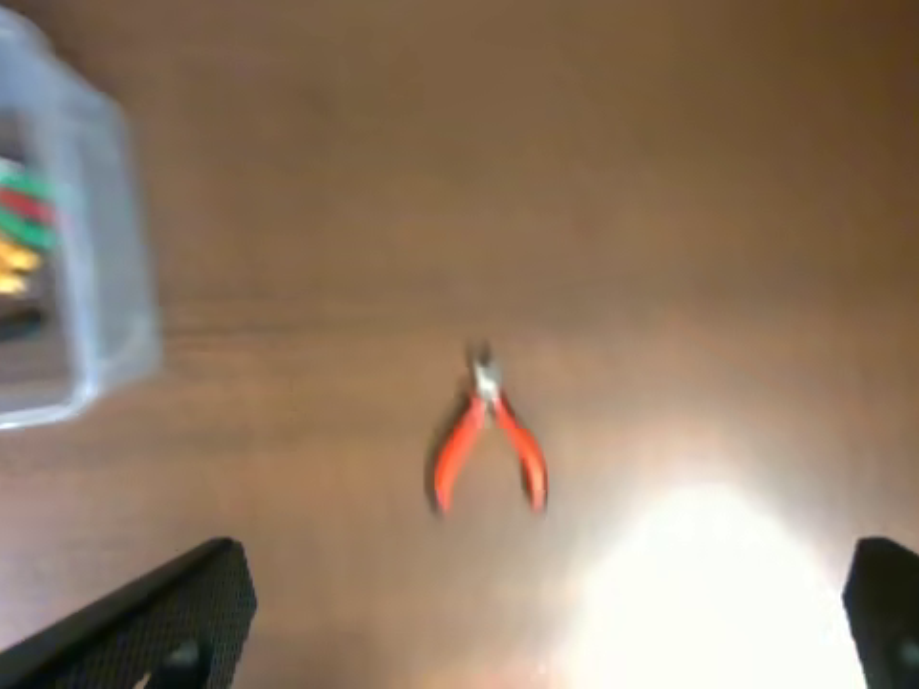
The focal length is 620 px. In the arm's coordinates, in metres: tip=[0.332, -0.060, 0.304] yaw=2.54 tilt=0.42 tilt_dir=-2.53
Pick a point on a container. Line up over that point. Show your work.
Container: at (100, 332)
Where the gripper would land: (467, 378)
Offset right in the image ≈ -0.181 m
Offset up in the image ≈ 0.032 m
Image right, in the arm's axes = (cos(yaw), sin(yaw)) = (cos(2.54), sin(2.54)) = (-0.824, 0.566)
Image up, in the arm's axes = (-sin(yaw), cos(yaw)) = (-0.566, -0.824)
Move = offset right × image right + offset up × image up = -0.181 × (-0.824, 0.566) + 0.032 × (-0.566, -0.824) = (0.131, -0.129) m
Goal = tip + move = (0.332, -0.060) + (0.131, -0.129) = (0.463, -0.189) m
Distance to move = √(0.131² + (-0.129)²) = 0.184 m
Lined up already (within 0.02 m)? 0.184 ≥ 0.02, so no
